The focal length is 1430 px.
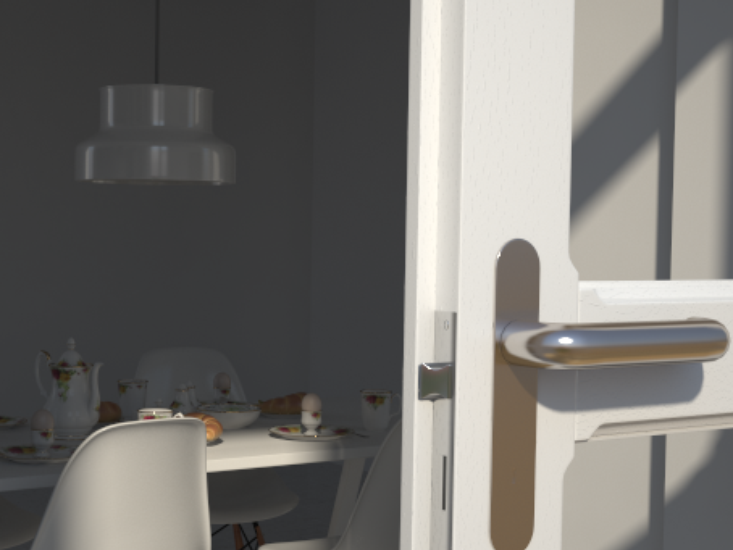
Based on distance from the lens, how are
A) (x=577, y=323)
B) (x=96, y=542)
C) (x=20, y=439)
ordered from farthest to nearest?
1. (x=20, y=439)
2. (x=96, y=542)
3. (x=577, y=323)

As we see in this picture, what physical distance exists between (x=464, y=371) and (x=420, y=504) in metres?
0.10

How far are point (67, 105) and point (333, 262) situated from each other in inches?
60.6

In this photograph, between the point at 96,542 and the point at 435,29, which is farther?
the point at 96,542

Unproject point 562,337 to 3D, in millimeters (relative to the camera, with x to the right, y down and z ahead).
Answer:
(128, 41, 947)

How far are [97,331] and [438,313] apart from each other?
18.6 ft

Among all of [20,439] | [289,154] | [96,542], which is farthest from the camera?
[289,154]

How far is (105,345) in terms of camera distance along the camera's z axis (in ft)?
21.4

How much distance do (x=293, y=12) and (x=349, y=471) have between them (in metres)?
3.71

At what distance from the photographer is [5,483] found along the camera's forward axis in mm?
2674

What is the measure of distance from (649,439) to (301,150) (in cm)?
556

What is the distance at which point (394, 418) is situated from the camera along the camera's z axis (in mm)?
3694

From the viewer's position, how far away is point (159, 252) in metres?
6.68

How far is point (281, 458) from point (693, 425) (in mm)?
2011

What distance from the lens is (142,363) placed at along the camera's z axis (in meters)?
4.03

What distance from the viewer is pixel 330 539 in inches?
133

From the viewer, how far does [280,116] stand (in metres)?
7.07

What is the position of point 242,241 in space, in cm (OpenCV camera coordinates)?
(-60, -16, 696)

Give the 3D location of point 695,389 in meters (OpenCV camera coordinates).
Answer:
(0.25, 0.09, 1.10)

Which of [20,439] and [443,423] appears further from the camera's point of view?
[20,439]

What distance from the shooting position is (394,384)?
6678mm

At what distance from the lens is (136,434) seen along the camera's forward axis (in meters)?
2.52
